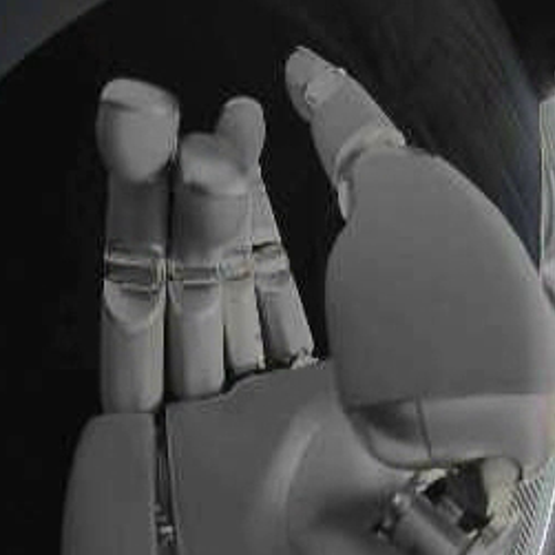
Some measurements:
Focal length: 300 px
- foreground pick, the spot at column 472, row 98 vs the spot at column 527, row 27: spot at column 472, row 98
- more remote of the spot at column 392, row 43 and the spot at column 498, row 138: spot at column 498, row 138
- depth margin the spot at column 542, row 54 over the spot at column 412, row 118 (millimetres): 777
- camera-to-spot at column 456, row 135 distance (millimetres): 1052
